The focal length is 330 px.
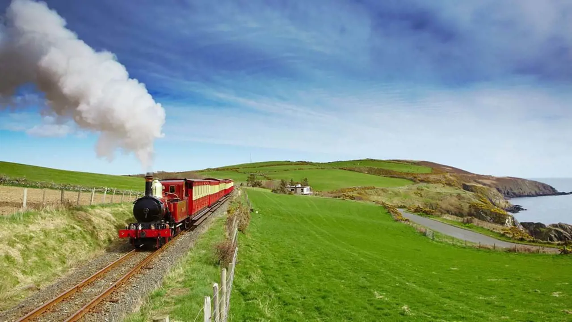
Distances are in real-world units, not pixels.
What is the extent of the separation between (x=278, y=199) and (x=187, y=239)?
43711 millimetres

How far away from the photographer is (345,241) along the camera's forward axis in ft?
115

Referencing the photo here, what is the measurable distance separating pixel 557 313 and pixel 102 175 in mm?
84877

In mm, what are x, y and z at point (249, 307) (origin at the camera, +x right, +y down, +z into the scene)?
(-1323, 5251, 11906)

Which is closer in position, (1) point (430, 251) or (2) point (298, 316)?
(2) point (298, 316)

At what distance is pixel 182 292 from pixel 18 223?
30.9ft

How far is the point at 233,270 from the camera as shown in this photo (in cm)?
1338

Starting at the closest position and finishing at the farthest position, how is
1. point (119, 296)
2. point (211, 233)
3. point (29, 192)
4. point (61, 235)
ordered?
point (119, 296), point (61, 235), point (211, 233), point (29, 192)

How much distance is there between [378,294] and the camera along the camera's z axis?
15.9m

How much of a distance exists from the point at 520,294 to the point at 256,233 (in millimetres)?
18602

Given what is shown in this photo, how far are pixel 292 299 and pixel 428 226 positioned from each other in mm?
48252

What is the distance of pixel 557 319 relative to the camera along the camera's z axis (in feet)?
43.0

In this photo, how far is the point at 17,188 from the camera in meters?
37.2

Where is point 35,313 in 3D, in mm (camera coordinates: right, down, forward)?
(-7360, 4477, 9734)

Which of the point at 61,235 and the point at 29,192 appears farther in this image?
the point at 29,192

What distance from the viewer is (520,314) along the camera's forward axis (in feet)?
45.9

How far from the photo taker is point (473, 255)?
33562 millimetres

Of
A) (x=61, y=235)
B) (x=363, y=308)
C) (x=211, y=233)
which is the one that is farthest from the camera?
(x=211, y=233)

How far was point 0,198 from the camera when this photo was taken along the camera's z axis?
26672 millimetres

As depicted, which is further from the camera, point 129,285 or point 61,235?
point 61,235

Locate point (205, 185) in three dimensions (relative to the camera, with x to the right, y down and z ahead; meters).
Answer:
(-7.82, 2.41, 32.19)

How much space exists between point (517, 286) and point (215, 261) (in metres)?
17.6

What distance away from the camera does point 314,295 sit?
47.8 ft
